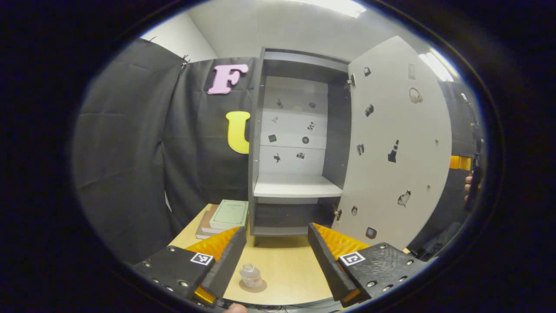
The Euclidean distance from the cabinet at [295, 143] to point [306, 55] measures 520mm.
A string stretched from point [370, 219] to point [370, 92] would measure 462mm.
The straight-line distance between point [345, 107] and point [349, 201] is 451mm.
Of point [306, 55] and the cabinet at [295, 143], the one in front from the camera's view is point [306, 55].
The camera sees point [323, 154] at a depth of 772mm.
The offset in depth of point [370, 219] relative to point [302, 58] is -100mm.
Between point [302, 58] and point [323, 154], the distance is 585mm.
